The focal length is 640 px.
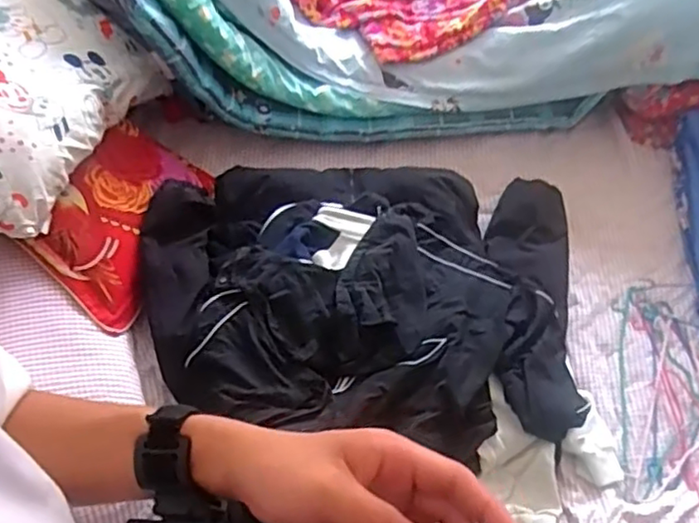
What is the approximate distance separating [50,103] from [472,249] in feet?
2.663

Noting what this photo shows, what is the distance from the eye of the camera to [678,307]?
1.326 meters

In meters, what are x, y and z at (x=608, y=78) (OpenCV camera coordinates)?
(0.563, -0.383, 1.510)

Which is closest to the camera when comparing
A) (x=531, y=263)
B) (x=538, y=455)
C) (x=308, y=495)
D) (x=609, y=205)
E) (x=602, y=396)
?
(x=308, y=495)

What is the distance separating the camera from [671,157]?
5.193 ft

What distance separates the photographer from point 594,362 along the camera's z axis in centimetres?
124.0

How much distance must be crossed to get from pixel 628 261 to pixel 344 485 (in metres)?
1.242

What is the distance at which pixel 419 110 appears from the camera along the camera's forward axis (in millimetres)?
1514

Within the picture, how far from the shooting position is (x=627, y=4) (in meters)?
1.456

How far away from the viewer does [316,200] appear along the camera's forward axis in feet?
4.299

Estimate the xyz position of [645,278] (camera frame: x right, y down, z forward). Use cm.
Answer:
(61.4, 4.8, 136.2)

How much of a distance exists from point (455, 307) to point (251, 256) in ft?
1.256

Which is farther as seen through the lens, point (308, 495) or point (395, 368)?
point (395, 368)

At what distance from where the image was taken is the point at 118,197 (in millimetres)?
1210

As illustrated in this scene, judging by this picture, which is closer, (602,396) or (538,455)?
(538,455)

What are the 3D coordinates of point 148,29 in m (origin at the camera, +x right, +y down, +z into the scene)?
(-0.367, -0.407, 1.230)

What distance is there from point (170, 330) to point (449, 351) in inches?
19.29

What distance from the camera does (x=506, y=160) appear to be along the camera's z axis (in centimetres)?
155.4

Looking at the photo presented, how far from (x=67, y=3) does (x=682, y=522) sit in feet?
4.764

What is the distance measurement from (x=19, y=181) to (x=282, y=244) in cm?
44.8

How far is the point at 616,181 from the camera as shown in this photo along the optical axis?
1.532 m

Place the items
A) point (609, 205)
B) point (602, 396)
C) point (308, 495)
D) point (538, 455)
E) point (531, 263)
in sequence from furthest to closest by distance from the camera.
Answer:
point (609, 205) → point (531, 263) → point (602, 396) → point (538, 455) → point (308, 495)

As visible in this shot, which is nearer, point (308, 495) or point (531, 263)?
point (308, 495)
